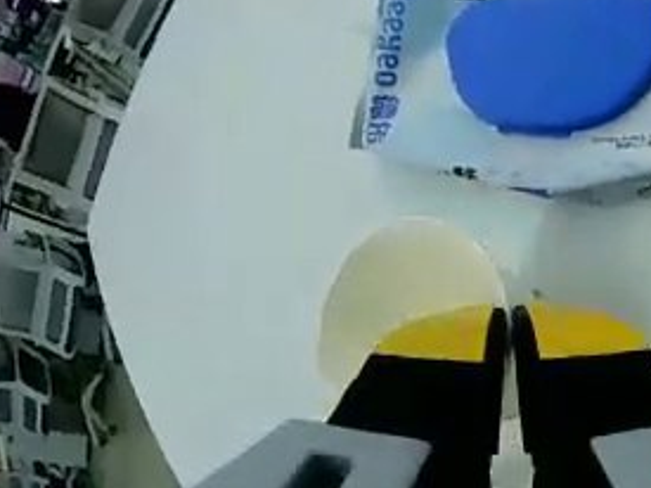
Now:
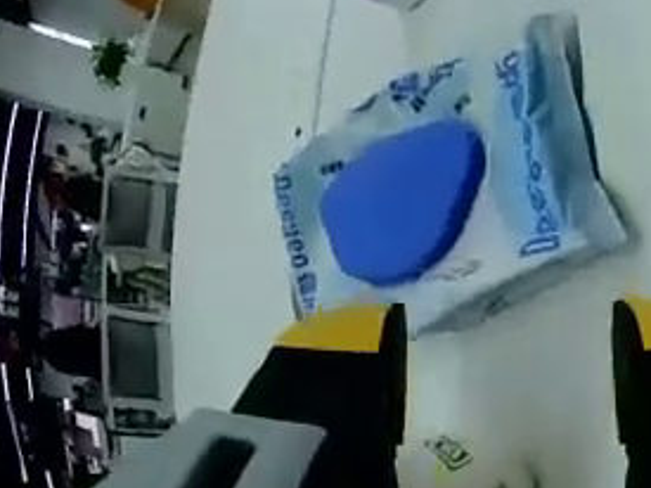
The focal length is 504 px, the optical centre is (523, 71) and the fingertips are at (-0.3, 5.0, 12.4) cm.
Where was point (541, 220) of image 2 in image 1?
out of view
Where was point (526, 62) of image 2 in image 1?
out of view
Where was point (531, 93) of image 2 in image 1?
out of view
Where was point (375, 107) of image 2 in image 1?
out of view
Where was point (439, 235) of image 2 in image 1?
[613, 101]
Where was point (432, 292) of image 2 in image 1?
[591, 155]
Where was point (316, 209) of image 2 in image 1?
[441, 31]
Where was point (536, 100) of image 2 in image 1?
out of view
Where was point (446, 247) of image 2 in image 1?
[614, 114]
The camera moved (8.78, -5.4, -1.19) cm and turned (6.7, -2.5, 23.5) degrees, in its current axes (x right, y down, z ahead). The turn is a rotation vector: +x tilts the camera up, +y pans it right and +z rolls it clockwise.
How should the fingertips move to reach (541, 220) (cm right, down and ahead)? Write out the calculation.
Same point in image 1: out of view, so can't triangulate
Depth by eye ≈ 18.0 cm
Right of the camera ≈ 0.7 cm
Down from the camera ≈ 5.5 cm
From the fingertips = (right, down, depth) − fingertips = (0.7, 5.5, 18.0) − (-0.3, 5.0, 12.4) = (1.0, 0.5, 5.6) cm
Between the fingers? no
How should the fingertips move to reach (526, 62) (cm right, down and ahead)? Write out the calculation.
Same point in image 1: out of view, so can't triangulate
Depth by eye ≈ 20.4 cm
Right of the camera = (x − centre x) × depth ÷ focal length = (526 − 523) × 20.4 ÷ 504 = 0.1 cm
Down from the camera = (y − centre y) × depth ÷ focal length = (62 − 71) × 20.4 ÷ 504 = -0.4 cm
From the fingertips = (right, down, depth) − fingertips = (0.1, -0.4, 20.4) − (-0.3, 5.0, 12.4) = (0.4, -5.4, 8.0) cm
Between the fingers? no
